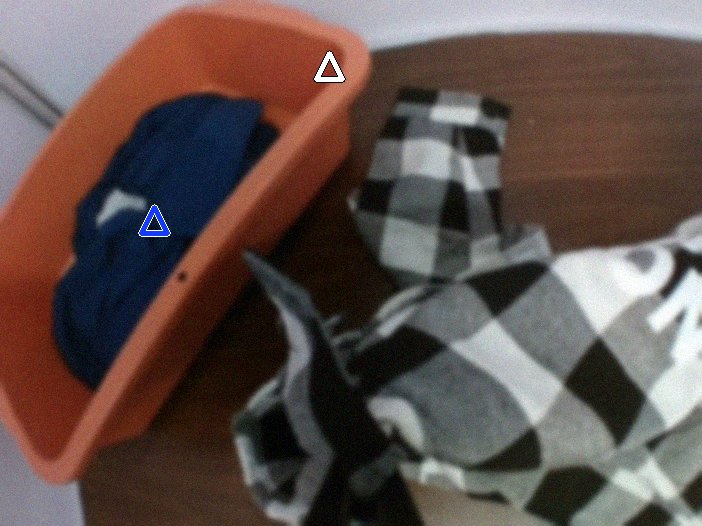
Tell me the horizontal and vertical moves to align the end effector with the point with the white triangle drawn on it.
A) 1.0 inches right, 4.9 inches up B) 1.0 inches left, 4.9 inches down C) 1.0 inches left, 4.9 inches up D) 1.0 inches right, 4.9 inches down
C) 1.0 inches left, 4.9 inches up
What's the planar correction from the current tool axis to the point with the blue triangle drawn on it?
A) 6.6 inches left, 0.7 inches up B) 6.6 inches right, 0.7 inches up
A) 6.6 inches left, 0.7 inches up
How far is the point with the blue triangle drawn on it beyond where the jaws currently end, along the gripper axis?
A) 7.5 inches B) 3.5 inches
A) 7.5 inches
